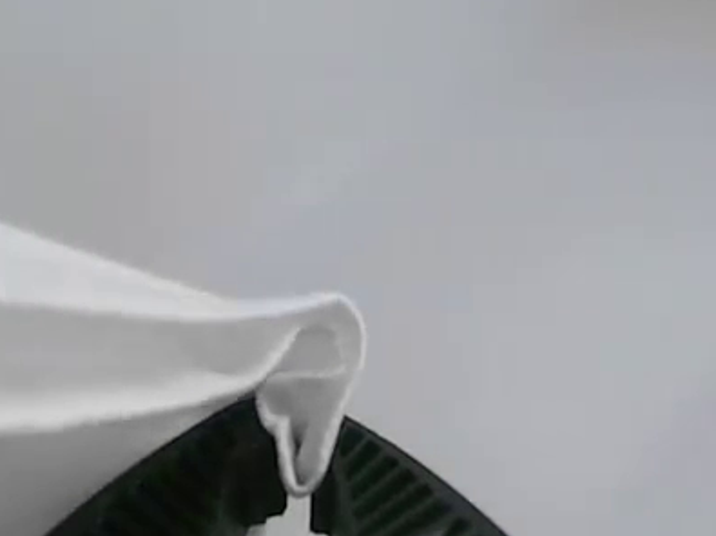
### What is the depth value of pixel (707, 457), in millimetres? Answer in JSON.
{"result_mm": 334}

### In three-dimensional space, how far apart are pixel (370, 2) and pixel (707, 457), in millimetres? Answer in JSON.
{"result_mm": 229}

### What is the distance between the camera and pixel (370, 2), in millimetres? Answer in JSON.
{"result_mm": 330}

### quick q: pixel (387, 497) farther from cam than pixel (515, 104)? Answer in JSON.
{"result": false}

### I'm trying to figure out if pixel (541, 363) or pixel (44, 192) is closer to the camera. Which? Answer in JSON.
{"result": "pixel (44, 192)"}

